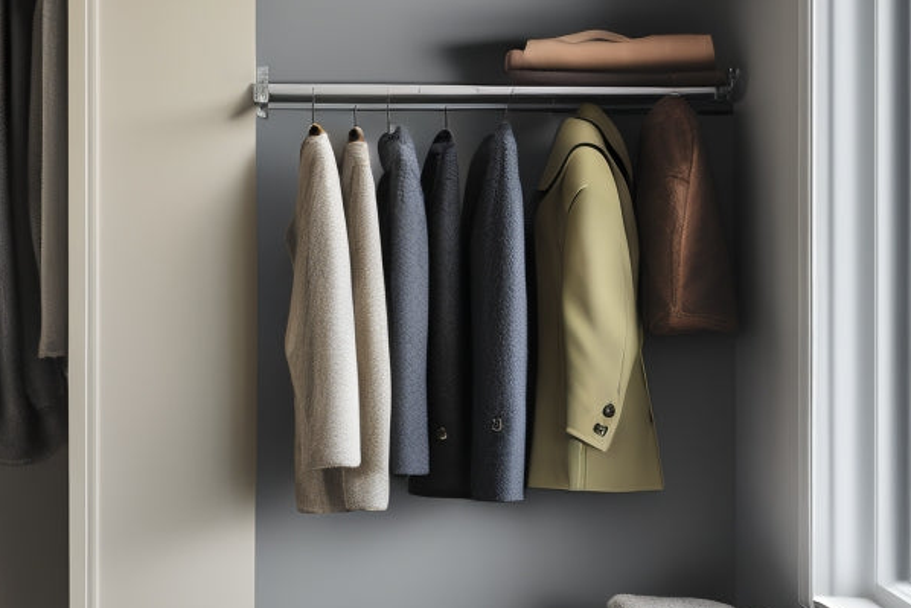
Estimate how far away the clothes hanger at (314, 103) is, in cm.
220.7
